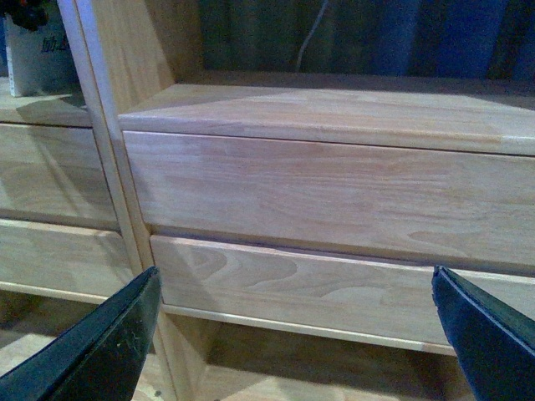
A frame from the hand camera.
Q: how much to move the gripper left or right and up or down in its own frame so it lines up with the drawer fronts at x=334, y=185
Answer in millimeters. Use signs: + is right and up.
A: 65, -97
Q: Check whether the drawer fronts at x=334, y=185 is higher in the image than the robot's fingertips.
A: yes
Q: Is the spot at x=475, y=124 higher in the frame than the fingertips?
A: yes
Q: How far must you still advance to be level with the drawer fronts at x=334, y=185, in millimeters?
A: 255
